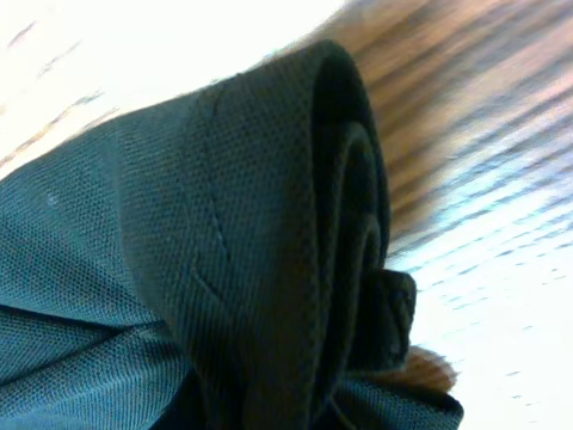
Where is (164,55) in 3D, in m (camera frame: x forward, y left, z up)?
(0.075, 0.024, 0.032)

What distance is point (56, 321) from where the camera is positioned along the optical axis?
4.06 inches

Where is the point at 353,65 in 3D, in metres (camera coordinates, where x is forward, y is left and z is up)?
(0.071, -0.012, 0.027)

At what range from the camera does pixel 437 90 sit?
7.2cm

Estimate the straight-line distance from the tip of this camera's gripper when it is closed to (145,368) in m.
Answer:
0.030

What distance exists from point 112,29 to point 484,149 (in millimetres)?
76

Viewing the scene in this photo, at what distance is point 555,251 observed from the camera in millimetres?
82

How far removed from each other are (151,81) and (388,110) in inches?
1.88

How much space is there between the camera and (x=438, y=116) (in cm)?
7.4

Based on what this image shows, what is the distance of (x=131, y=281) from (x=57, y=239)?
23 millimetres

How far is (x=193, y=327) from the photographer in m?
0.076

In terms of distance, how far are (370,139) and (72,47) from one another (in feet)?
0.210

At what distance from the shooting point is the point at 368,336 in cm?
8.5

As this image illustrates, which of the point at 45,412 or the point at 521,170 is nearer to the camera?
the point at 521,170

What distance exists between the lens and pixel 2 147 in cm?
8.8

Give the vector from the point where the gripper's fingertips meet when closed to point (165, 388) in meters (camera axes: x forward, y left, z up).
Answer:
(0.009, 0.024, -0.013)

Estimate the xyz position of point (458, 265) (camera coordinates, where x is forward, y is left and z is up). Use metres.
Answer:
(0.086, -0.037, -0.011)

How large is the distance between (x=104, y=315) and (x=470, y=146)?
0.307ft

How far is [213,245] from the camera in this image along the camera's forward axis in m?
0.072

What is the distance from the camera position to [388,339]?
0.085 metres

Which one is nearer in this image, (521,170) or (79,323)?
(521,170)

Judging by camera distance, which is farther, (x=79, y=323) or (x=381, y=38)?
(x=79, y=323)

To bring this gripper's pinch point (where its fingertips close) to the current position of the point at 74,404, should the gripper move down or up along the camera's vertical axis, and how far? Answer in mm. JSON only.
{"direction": "down", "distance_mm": 22}

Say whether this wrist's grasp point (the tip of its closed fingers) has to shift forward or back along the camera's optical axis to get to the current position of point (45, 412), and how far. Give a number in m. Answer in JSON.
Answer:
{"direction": "forward", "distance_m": 0.018}
